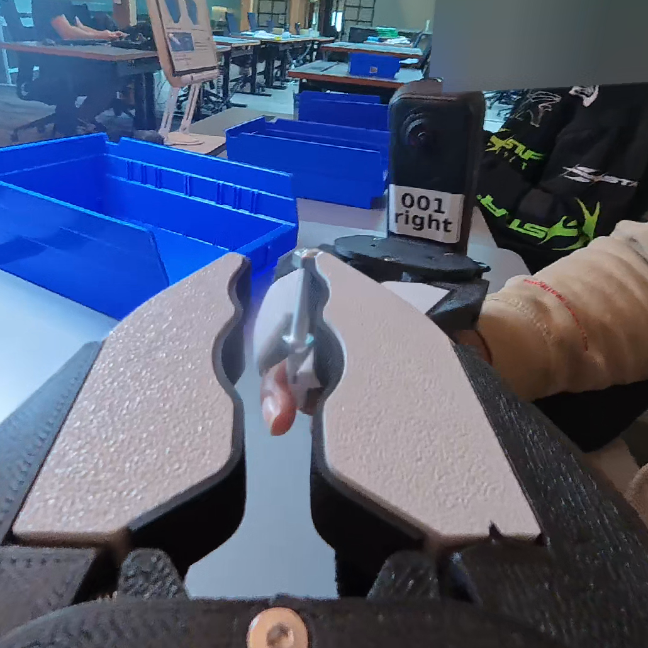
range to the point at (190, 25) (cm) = 106.5
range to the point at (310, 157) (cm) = 84.6
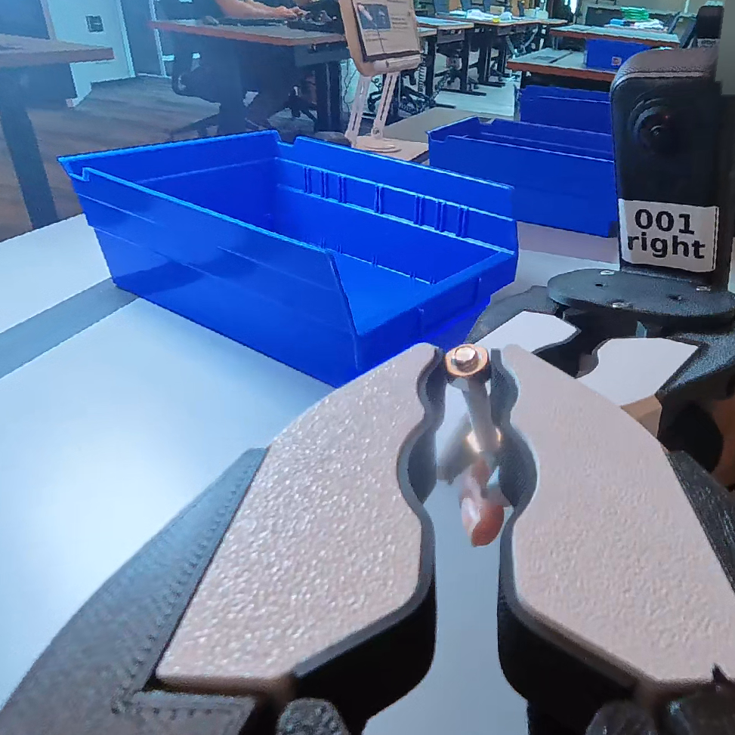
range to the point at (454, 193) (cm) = 52.4
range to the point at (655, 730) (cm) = 5.5
